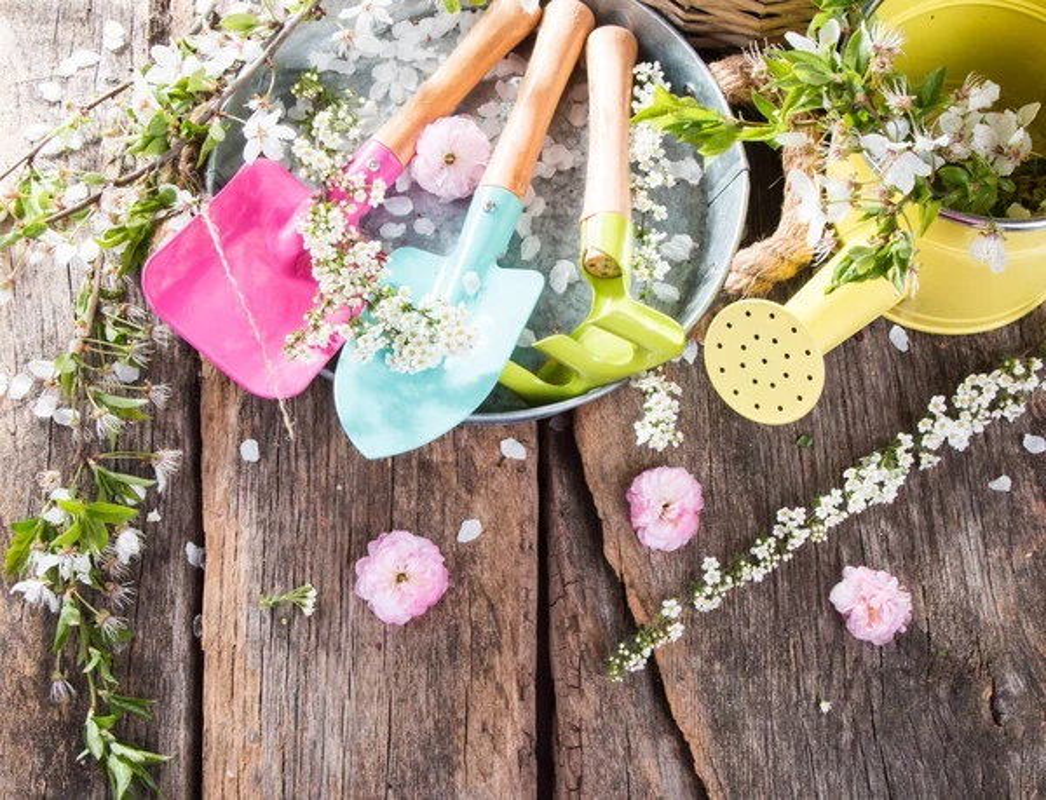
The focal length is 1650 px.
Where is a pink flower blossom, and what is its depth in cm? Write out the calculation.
Pixel: (401, 577)
Endpoints: (372, 610), (431, 542)
Span in pixels = √((431 - 372)² + (610 - 542)²) = 90 px
Real span ≈ 3.6 cm
Depth = focal length · real span / span in pixels = 1650 · 3.6 / 90 = 66.0 cm
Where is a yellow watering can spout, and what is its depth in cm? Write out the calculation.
Pixel: (788, 344)
Endpoints: (719, 393), (888, 281)
Span in pixels = √((888 - 719)² + (393 - 281)²) = 203 px
Real span ≈ 8.0 cm
Depth = focal length · real span / span in pixels = 1650 · 8.0 / 203 = 65.0 cm
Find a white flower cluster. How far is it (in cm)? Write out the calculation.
Pixel: (848, 499)
Endpoints: (607, 666), (1039, 363)
Span in pixels = √((1039 - 607)² + (666 - 363)²) = 528 px
Real span ≈ 22.1 cm
Depth = focal length · real span / span in pixels = 1650 · 22.1 / 528 = 69.1 cm
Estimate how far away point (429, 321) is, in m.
0.62
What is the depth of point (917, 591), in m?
0.70
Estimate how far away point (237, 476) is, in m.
0.68
